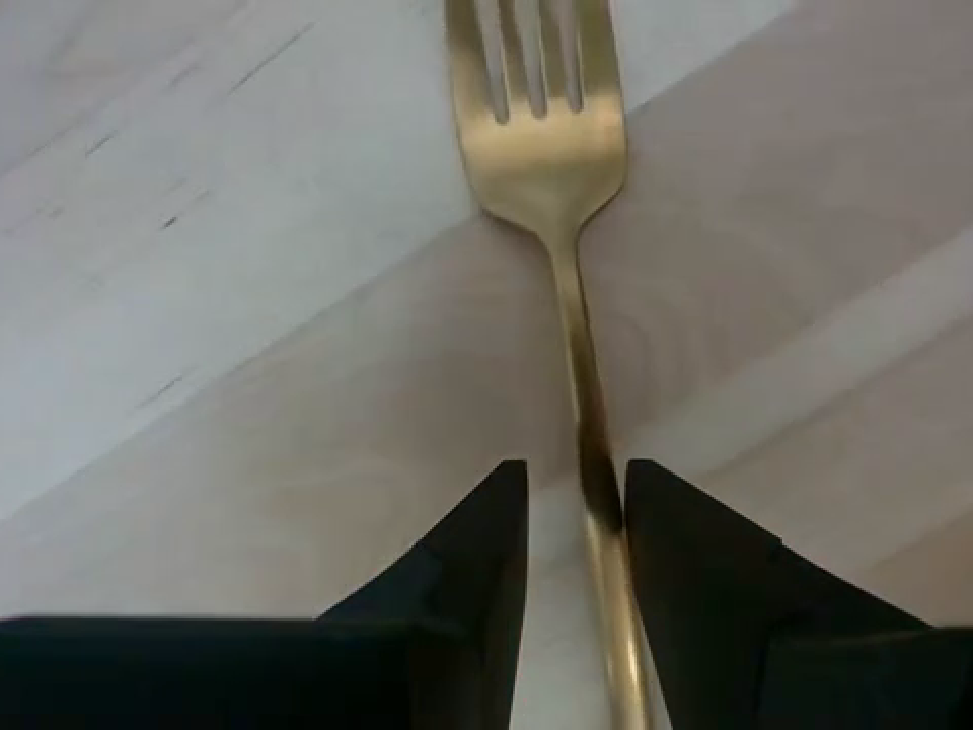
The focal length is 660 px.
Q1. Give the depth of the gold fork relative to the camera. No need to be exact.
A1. 11 cm.

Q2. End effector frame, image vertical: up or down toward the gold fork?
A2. Up.

